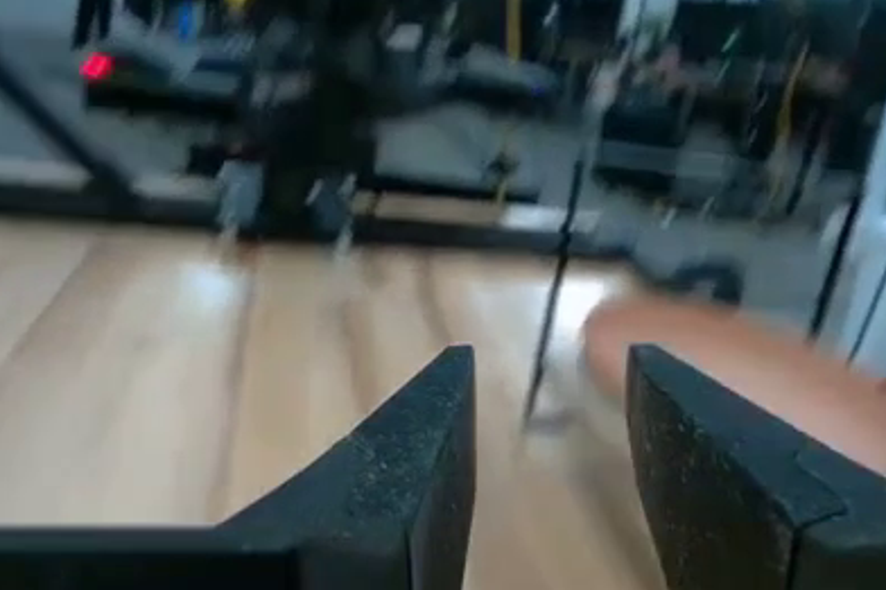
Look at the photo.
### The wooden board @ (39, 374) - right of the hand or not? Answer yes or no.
No

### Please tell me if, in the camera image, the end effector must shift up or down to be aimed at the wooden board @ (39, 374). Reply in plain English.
In the wrist camera image, pointing straight at the wooden board @ (39, 374) requires the gripper to move down.

